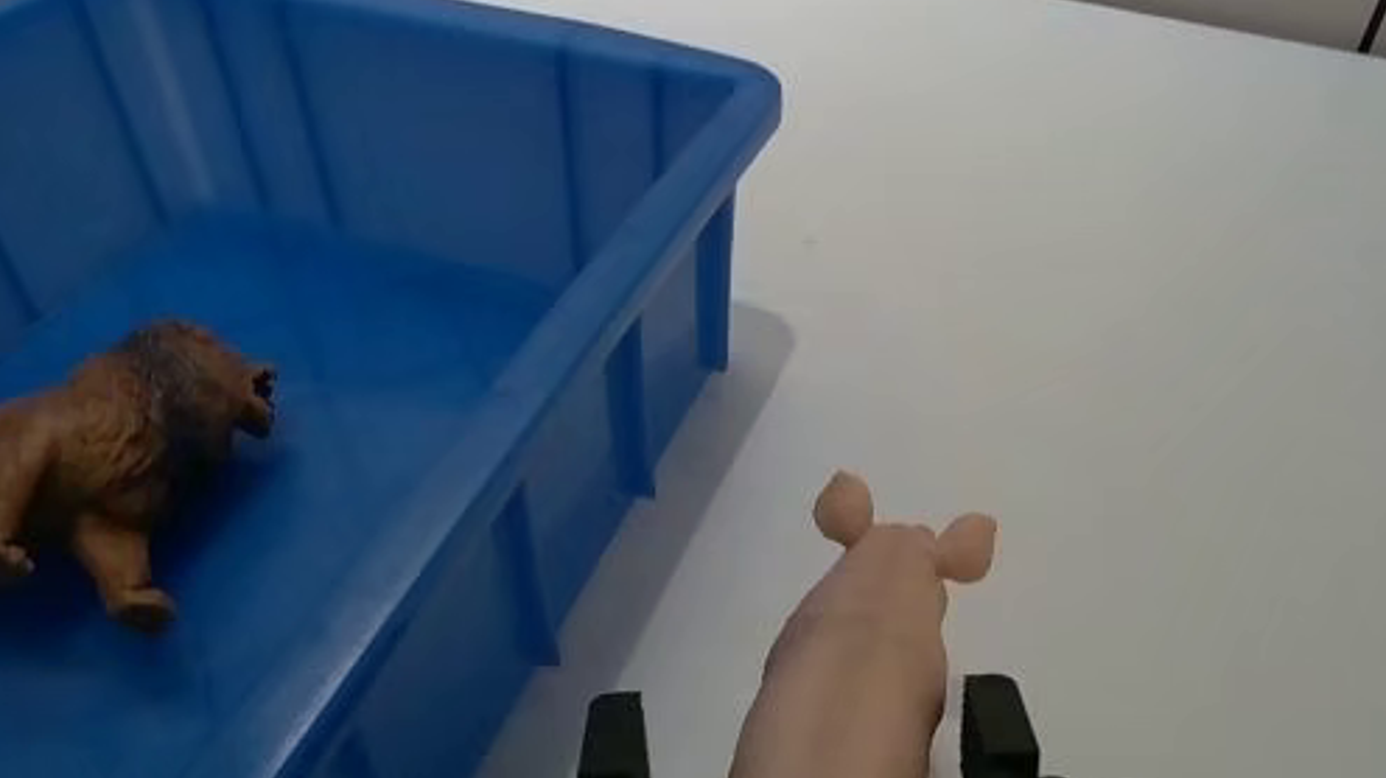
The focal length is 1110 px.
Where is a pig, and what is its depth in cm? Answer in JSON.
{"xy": [852, 706], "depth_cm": 16.2}
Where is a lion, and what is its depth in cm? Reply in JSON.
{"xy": [82, 457], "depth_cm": 20.1}
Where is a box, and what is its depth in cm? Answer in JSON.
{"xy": [530, 34], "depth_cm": 25.1}
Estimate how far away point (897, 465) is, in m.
0.264
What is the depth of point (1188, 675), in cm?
22.7
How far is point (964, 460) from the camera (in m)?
0.267
